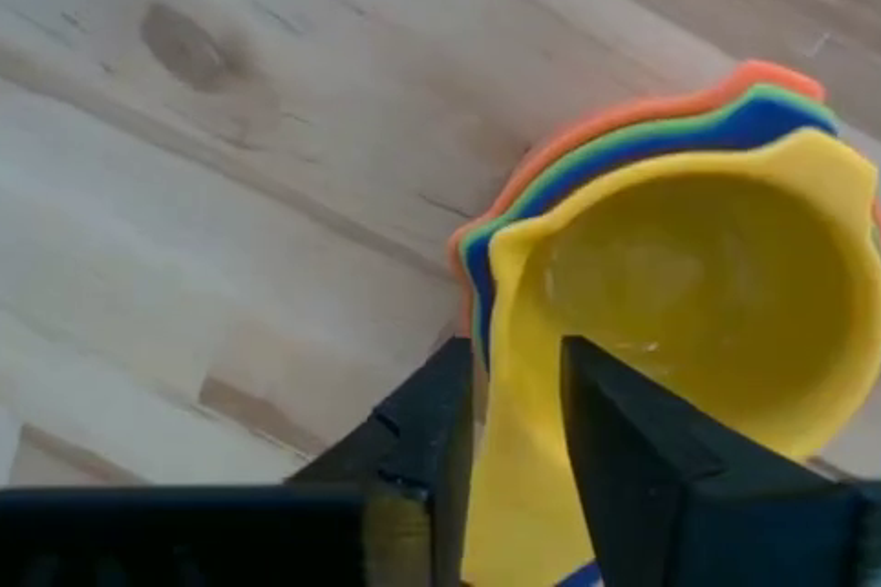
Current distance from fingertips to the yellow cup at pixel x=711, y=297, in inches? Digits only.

2.4

